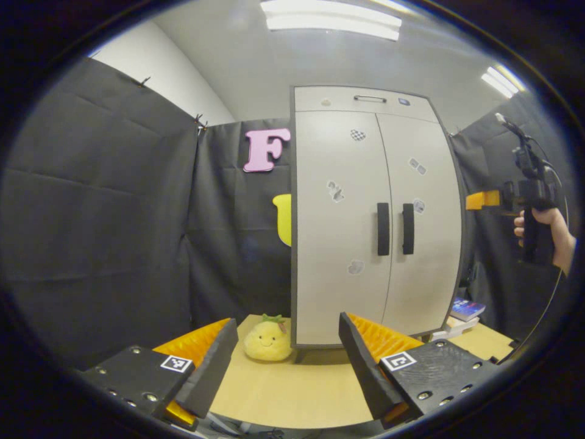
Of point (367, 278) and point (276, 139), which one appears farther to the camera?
point (276, 139)

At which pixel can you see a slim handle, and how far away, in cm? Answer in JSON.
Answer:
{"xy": [360, 97], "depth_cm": 52.0}

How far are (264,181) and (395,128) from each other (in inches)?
29.57

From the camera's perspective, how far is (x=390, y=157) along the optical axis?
1.639ft

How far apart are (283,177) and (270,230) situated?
342mm

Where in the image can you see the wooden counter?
(287, 391)

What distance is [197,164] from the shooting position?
1084mm

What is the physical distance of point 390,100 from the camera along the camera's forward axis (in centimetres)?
50.8

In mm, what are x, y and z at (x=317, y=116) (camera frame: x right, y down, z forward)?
(80, -366, 531)

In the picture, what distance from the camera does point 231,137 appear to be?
111.2cm

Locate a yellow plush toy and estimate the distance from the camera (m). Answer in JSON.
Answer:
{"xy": [267, 340], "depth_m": 0.560}

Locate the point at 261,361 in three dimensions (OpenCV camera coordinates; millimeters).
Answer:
(-113, 615, 547)

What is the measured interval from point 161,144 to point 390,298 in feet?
4.19

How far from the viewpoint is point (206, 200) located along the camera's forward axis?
105.2 cm

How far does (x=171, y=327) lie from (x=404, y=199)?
3.921 feet

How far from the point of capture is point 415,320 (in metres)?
0.46

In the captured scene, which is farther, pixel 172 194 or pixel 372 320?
pixel 172 194

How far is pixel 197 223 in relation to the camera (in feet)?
3.39

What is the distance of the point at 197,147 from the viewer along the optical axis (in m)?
1.13

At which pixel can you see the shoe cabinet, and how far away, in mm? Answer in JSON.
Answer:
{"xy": [376, 219], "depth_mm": 493}
